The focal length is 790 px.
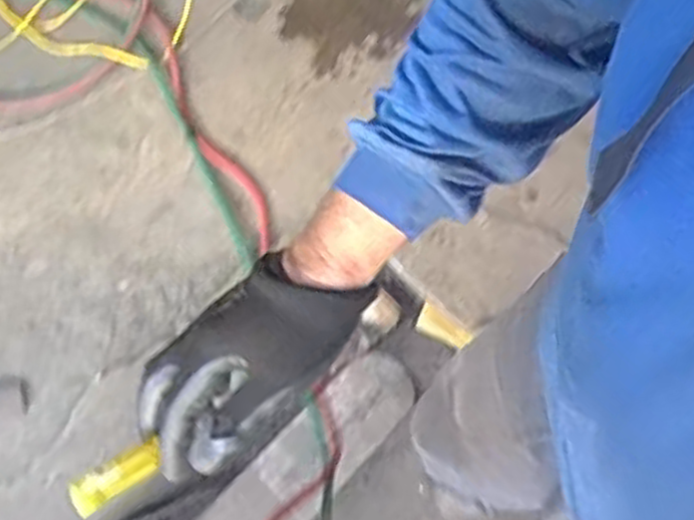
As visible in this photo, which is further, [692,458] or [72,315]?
[72,315]

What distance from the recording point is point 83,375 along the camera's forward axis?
138.0 cm

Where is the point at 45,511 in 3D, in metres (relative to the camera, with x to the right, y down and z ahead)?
(-0.474, 0.395, 1.292)

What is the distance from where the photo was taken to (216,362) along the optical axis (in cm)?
48.3

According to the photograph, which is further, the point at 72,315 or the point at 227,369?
the point at 72,315

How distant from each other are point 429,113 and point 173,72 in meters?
1.298

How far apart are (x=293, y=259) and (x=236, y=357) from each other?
0.068 m

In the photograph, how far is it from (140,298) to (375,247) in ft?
3.368

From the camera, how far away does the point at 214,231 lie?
1.499m

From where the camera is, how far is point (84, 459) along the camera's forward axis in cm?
133.0

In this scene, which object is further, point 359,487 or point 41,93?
point 41,93

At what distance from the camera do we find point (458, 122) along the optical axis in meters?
0.445

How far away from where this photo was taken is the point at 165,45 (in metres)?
1.658

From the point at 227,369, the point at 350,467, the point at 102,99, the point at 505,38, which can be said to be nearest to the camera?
the point at 505,38

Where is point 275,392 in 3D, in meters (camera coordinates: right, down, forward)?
(-0.041, 0.077, 0.465)

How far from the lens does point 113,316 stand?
1415 mm

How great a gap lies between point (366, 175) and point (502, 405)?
0.906ft

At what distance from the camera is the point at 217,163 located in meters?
1.515

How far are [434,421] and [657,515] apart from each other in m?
0.465

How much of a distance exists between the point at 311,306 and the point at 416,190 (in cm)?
9.3

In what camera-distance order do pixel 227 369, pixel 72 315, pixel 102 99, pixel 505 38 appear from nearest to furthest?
pixel 505 38, pixel 227 369, pixel 72 315, pixel 102 99

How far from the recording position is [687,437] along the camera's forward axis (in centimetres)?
30.6

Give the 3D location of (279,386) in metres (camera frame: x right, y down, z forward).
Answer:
(-0.039, 0.073, 0.466)
